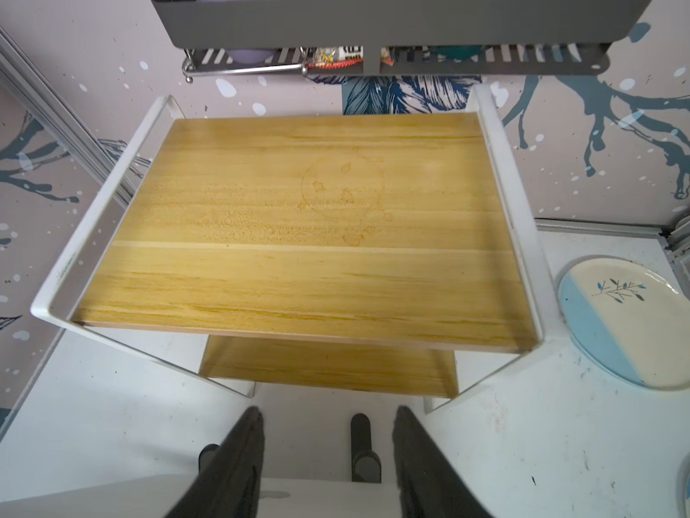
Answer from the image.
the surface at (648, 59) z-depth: 0.412 m
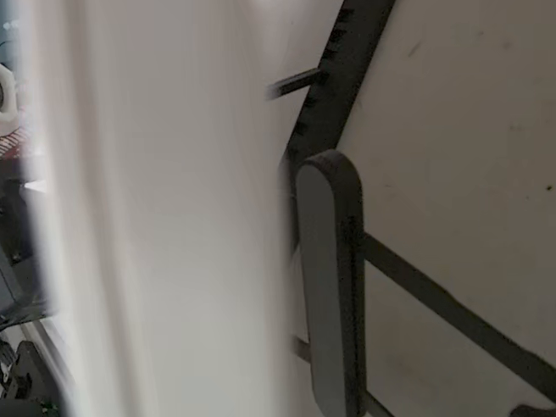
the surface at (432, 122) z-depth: 0.265 m
